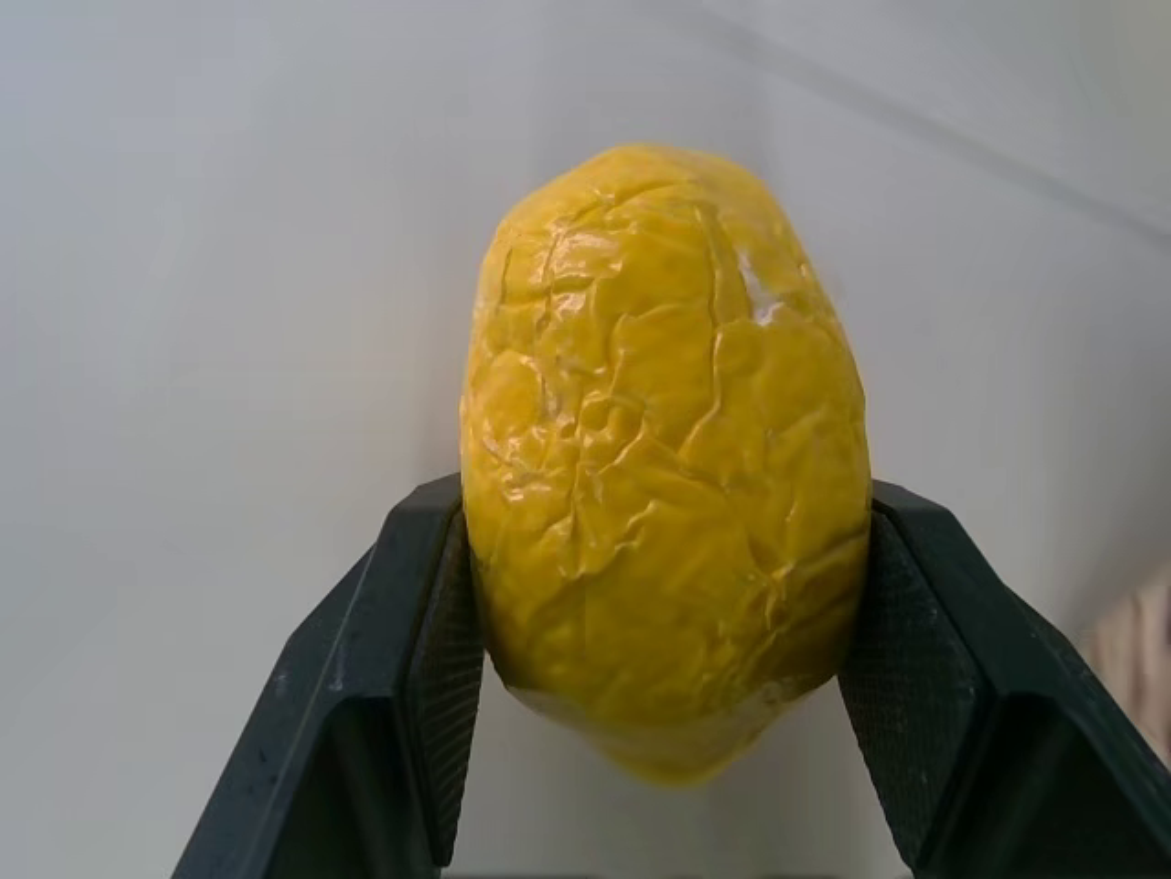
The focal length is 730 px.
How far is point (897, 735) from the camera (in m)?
0.072
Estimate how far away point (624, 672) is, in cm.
7.0
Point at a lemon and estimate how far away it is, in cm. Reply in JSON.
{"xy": [665, 458], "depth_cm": 6.9}
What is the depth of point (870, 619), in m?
0.079
